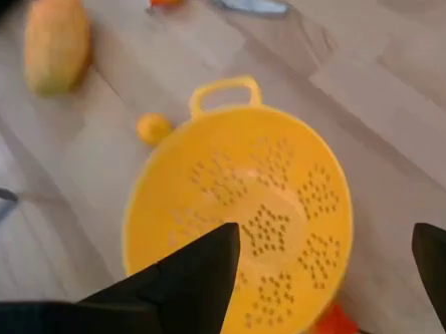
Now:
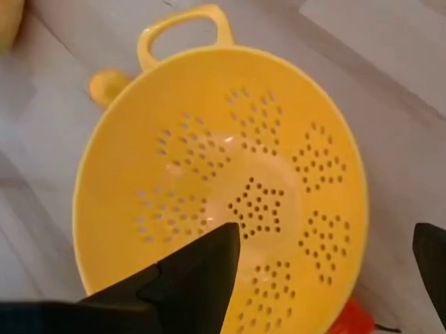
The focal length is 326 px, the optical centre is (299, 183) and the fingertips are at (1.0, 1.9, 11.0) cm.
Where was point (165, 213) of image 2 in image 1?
[190, 229]
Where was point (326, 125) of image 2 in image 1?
[326, 167]
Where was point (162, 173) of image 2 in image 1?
[192, 197]
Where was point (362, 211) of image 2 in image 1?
[349, 232]
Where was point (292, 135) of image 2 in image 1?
[298, 174]
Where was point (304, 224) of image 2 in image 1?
[304, 244]
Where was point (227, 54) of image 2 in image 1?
[257, 112]
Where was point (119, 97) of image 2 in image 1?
[169, 136]
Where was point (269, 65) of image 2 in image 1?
[287, 122]
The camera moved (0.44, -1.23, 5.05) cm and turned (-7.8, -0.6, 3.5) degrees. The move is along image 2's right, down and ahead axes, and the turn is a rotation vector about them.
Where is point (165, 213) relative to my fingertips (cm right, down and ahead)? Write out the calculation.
Same point in image 1: (190, 229)
Lens distortion: small
With the camera's turn undone = (190, 229) rotated by (7.8, 0.6, -3.5) degrees = (197, 191)
Parallax in x = 197 - 165 = 32 px
Pixels from centre = 197 - 299 = -102 px
Depth = (focal length × move right - pixels from centre × move ahead) / parallax = (326 × 0.44 - (-102) × 5.05) / 32 = (143.44 - (-515.1)) / 32 = 658.54 / 32 = 20.6 cm
Right of the camera = (x - centre x) × depth / focal length = (165 - 299) × 20.6 / 326 = -8.5 cm
Down from the camera = (y - centre y) × depth / focal length = (213 - 183) × 20.6 / 326 = 1.9 cm
From the fingertips = (right, down, depth) - fingertips = (-8.5, 1.9, 20.6) - (1.0, 1.9, 11.0) = (-9.5, 0.0, 9.6) cm
Is that point where the fingertips would close? no
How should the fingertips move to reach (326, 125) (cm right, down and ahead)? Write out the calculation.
Same point in image 1: (326, 167)
Lens distortion: small
With the camera's turn undone = (326, 167) rotated by (7.8, 0.6, -3.5) degrees = (328, 120)
Parallax in y = 120 - 125 = -5 px, too small to triangulate
Depth ≈ 14.9 cm
Right of the camera = (x - centre x) × depth / focal length = (326 - 299) × 14.9 / 326 = 1.2 cm
Down from the camera = (y - centre y) × depth / focal length = (125 - 183) × 14.9 / 326 = -2.7 cm
From the fingertips = (right, down, depth) - fingertips = (1.2, -2.7, 14.9) - (1.0, 1.9, 11.0) = (0.2, -4.6, 3.9) cm
Is that point where the fingertips would close? no
